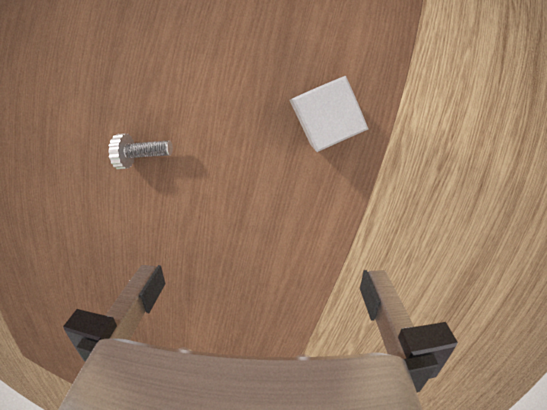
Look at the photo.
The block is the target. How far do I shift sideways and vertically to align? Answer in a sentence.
That's 0.040 metres to the right and 0.079 metres up.
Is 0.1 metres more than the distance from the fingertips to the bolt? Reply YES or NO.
NO
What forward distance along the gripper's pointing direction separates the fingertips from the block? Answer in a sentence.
It's 0.061 metres.
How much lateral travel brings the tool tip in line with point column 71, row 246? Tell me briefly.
0.222 metres to the left, approximately.
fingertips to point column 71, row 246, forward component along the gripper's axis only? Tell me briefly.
Something like 0.092 metres.
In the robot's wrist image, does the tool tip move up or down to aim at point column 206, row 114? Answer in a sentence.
Camera frame says up.
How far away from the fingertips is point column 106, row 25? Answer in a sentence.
I estimate 0.239 metres.
